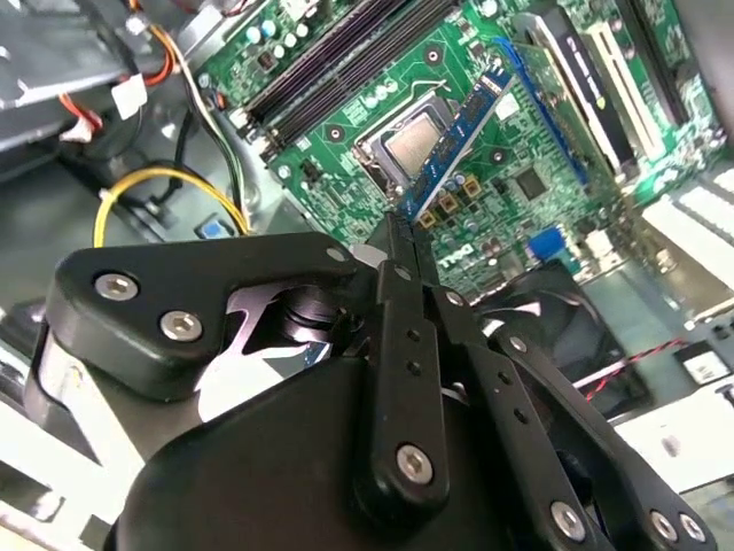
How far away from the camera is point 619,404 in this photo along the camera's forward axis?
0.202m

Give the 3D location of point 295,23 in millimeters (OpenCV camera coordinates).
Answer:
(-39, -139, 253)

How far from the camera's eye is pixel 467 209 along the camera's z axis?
0.314 meters

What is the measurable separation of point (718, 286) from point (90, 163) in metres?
0.384

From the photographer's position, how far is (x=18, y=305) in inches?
7.87

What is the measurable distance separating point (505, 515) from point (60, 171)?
1.093 feet

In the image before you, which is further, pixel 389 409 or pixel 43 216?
pixel 43 216

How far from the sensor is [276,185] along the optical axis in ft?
1.046

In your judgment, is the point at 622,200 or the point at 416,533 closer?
the point at 416,533

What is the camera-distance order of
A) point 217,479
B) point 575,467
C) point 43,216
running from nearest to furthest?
point 217,479 < point 575,467 < point 43,216

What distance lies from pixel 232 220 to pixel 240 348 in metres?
0.252

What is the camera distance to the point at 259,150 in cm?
29.2

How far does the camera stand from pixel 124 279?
0.079 metres

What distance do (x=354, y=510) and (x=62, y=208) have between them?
304 millimetres

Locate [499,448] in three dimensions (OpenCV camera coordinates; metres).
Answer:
(0.023, 0.031, 0.079)

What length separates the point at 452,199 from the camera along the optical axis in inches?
11.90

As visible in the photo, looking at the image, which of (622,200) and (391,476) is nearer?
(391,476)

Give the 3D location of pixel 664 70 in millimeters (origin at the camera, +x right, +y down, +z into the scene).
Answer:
(173, -116, 259)

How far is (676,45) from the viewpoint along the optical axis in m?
0.256

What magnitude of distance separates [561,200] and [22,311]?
312 millimetres

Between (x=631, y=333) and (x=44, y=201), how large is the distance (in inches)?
13.72

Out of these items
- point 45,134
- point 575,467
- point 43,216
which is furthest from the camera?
point 43,216

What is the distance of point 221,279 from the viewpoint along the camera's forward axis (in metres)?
0.090
